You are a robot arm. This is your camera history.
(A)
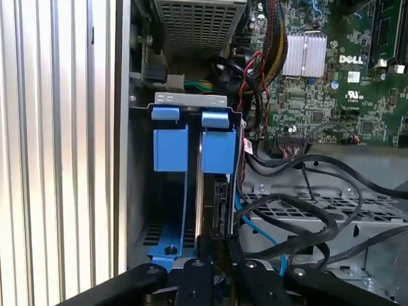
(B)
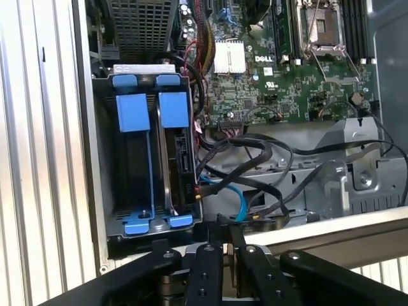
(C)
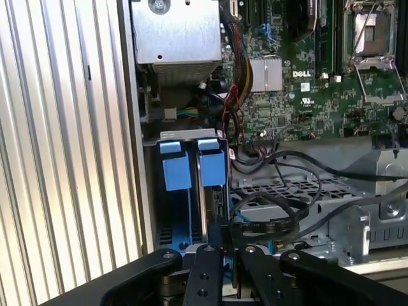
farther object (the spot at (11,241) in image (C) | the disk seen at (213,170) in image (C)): spot at (11,241) in image (C)
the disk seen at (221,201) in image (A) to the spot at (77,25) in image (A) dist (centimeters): 26.7
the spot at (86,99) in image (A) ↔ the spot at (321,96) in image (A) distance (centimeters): 26.5
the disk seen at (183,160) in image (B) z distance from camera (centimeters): 19.3
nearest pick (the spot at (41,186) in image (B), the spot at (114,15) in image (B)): spot at (114,15) in image (B)
